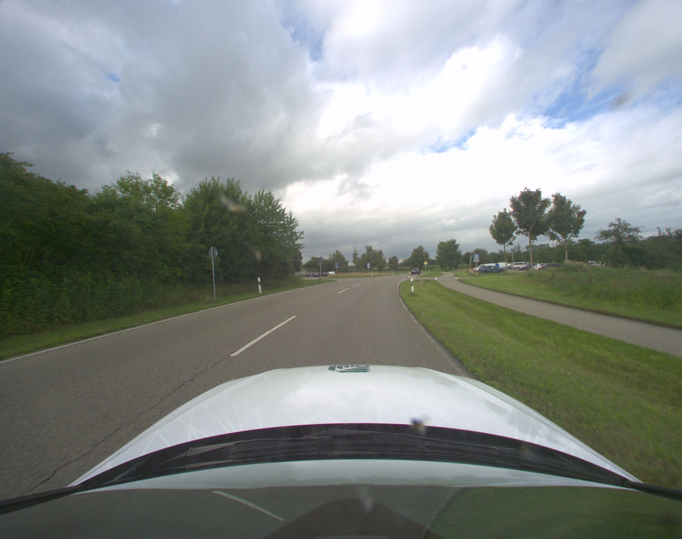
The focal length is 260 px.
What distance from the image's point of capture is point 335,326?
22.4ft

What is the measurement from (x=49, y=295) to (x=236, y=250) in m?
11.1

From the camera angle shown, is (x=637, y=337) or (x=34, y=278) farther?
(x=34, y=278)

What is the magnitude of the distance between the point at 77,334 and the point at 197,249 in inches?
408

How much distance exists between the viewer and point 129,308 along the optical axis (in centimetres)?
962

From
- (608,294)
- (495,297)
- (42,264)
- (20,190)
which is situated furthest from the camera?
(495,297)

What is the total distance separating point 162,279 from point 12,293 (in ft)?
24.4

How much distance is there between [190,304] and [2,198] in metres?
6.78

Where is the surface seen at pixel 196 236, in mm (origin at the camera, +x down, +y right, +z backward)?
(-2014, -9608, -16406)

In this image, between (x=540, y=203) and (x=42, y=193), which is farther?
(x=540, y=203)

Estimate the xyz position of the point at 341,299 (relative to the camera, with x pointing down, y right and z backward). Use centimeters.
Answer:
(158, -21, -1278)

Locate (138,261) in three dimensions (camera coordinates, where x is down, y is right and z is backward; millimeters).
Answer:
(-265, -9231, -11343)

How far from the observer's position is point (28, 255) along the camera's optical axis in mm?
8962

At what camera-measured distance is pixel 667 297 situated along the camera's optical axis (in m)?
8.42

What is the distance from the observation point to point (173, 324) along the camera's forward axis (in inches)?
287

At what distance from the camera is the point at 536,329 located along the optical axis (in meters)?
6.34

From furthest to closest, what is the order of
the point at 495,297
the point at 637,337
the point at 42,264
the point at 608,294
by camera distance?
the point at 495,297 > the point at 608,294 > the point at 42,264 > the point at 637,337

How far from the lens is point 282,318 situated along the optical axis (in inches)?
311

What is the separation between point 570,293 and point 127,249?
21189 mm

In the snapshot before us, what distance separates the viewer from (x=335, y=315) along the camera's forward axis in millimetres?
8468

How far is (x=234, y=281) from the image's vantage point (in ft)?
61.8

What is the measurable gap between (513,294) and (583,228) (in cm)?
1608

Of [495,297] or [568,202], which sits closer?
[495,297]
